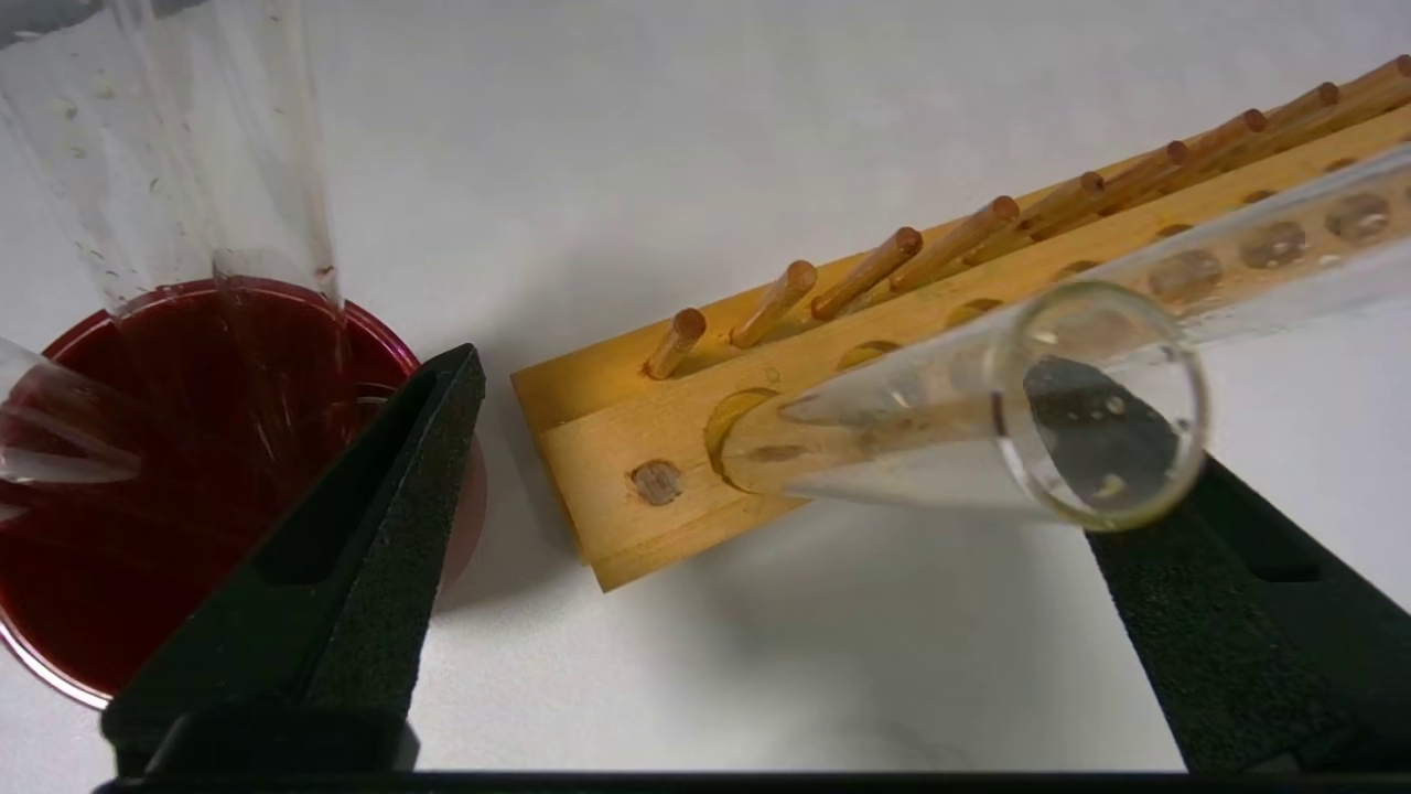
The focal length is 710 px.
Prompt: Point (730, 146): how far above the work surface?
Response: Roughly 0 mm

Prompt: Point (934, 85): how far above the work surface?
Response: Roughly 0 mm

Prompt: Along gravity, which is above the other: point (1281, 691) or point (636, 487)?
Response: Point (1281, 691)

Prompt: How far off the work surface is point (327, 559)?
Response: Roughly 146 mm

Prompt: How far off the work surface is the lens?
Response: Roughly 233 mm

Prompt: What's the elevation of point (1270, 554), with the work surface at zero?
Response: Roughly 164 mm

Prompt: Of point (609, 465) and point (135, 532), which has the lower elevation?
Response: Point (135, 532)

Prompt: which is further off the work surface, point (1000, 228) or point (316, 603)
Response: Point (316, 603)

